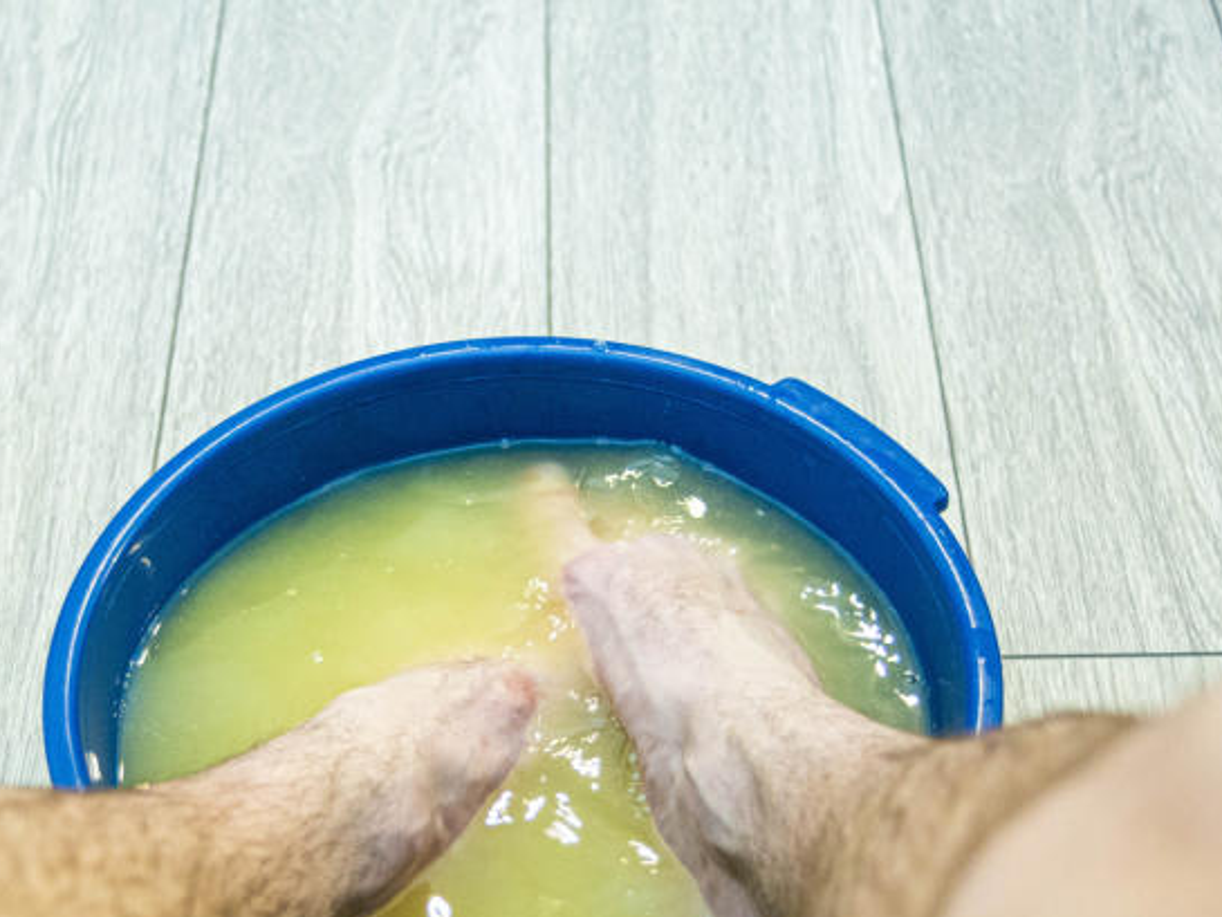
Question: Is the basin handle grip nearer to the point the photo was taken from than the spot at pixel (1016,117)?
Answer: yep

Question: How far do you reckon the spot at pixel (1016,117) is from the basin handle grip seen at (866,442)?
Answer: About 0.376 m, straight-line.

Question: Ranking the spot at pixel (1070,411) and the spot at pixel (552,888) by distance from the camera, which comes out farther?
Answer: Farther: the spot at pixel (1070,411)

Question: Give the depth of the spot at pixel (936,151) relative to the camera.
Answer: The camera is 1.212 m from the spot at pixel (936,151).

